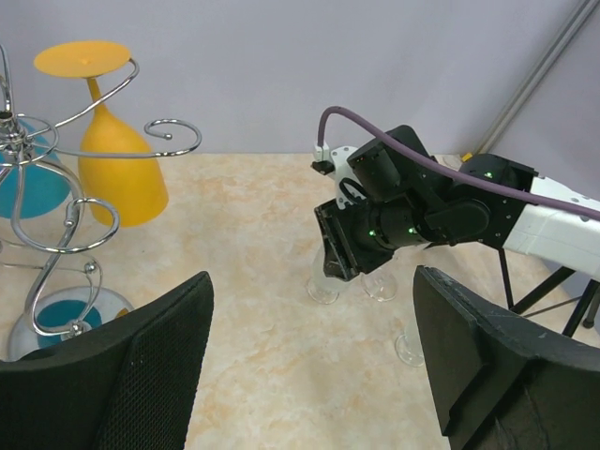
Q: Can you tell how much farther the camera is from the spot at pixel column 209, row 130 than from the spot at pixel column 483, row 238? I need it in inches. Roughly is fine. Say it as you would aloud.
A: Seventeen inches.
Q: How far into the scene is the spot at pixel column 202, row 82, counting from the camera? I need it in inches. Roughly is fine. Say it as you would aloud.
A: Twenty-eight inches.
Q: What distance is the spot at pixel column 447, row 74 from the camera at? I need it in inches. Roughly is fine. Say it as you would aloud.
A: Thirty-four inches.
Q: Nearer to camera: the spot at pixel column 276, row 37, or the spot at pixel column 97, row 355?
A: The spot at pixel column 97, row 355.
Q: how far away is the spot at pixel column 336, row 253 from the camera in this shot
I need it in inches. Roughly is fine. Say it as you would aloud.
A: Twenty inches.
Q: How far off is the spot at pixel column 483, row 238 from the spot at pixel column 209, row 130? I need it in inches. Roughly is fine. Say it as you would aloud.
A: Twenty-three inches.
